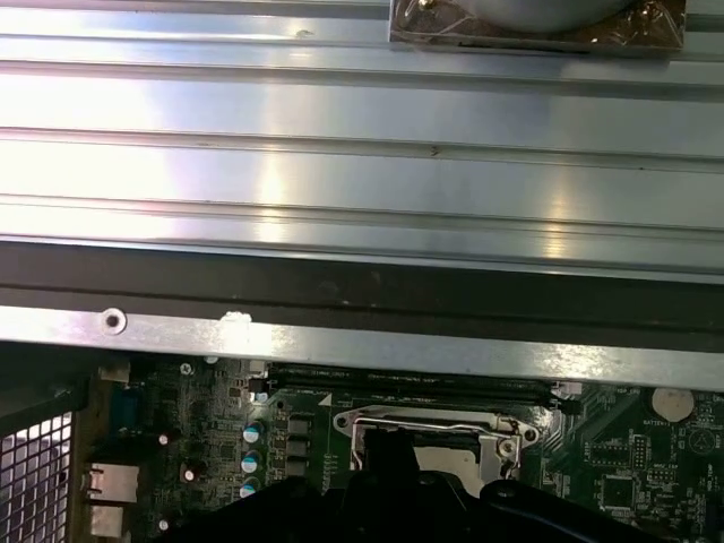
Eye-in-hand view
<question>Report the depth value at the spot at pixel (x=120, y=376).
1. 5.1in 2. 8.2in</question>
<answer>2. 8.2in</answer>
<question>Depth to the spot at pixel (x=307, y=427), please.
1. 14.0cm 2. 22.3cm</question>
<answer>2. 22.3cm</answer>
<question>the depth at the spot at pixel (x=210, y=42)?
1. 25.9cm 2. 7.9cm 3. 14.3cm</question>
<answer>1. 25.9cm</answer>
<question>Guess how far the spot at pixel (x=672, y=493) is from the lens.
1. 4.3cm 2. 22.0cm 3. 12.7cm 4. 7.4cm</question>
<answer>2. 22.0cm</answer>
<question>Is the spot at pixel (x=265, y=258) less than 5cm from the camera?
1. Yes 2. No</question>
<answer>2. No</answer>
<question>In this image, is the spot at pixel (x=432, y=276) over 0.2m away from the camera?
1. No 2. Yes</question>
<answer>1. No</answer>
